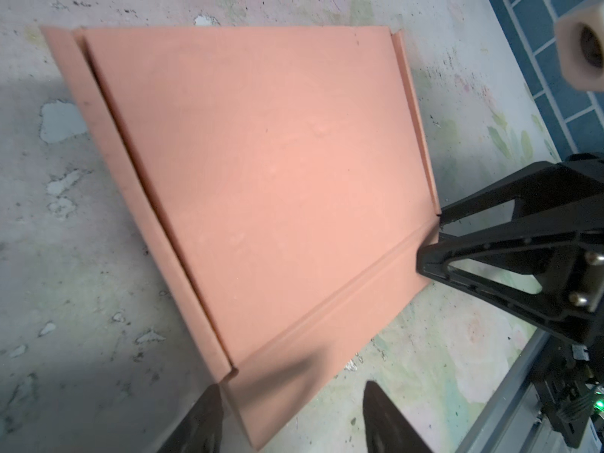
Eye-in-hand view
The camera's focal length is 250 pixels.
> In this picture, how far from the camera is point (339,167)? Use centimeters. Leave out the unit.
12.8
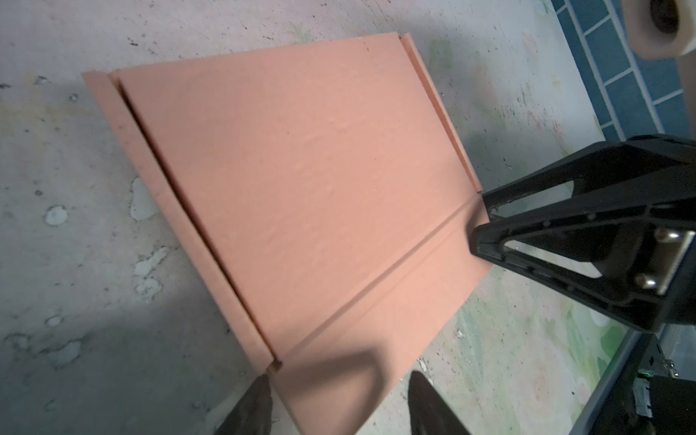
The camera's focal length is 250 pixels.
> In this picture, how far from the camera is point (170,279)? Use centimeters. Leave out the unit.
10.5
